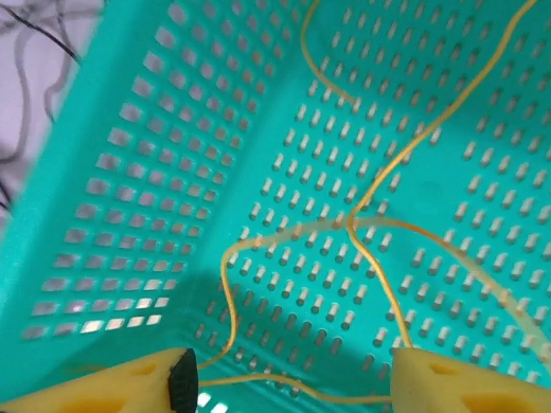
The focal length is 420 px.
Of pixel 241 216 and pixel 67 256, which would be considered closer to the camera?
pixel 67 256

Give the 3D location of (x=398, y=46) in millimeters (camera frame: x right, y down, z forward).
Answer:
(66, -86, 221)

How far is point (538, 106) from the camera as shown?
0.657ft

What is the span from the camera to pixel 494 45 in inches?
8.20

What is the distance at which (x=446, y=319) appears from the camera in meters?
0.204

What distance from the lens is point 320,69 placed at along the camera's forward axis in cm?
23.2

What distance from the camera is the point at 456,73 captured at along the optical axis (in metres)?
0.212

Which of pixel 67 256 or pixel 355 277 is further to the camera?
pixel 355 277

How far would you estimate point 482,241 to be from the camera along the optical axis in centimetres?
20.2

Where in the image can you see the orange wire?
[354,222]

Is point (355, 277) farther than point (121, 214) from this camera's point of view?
Yes

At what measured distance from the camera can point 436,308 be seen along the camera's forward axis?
0.679 feet

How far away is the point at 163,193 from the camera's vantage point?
0.635 ft

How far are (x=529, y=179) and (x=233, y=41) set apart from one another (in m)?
0.156

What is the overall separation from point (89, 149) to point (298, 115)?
11.8cm

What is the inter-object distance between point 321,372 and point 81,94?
172 mm

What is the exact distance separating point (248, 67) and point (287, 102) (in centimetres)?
3.5

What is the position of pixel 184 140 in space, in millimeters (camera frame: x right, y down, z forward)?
(-41, -30, 191)
